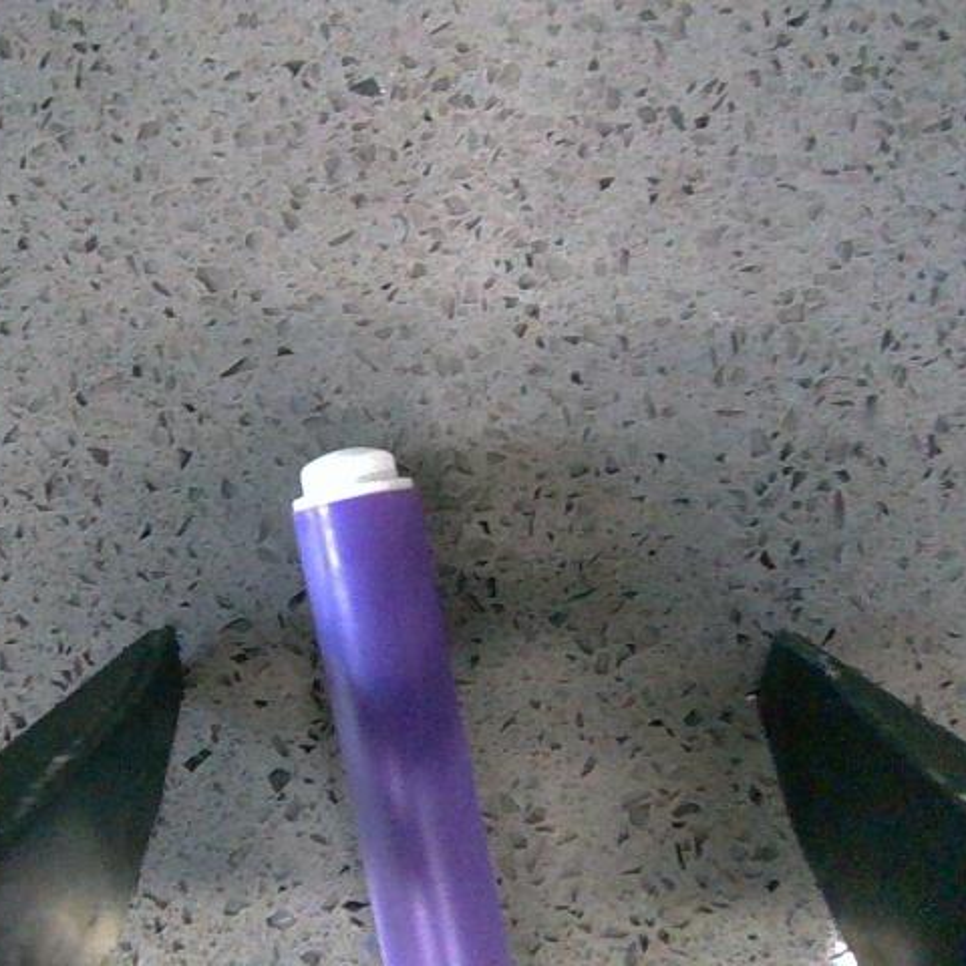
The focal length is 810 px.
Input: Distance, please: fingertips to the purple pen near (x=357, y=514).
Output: Around 26 mm.
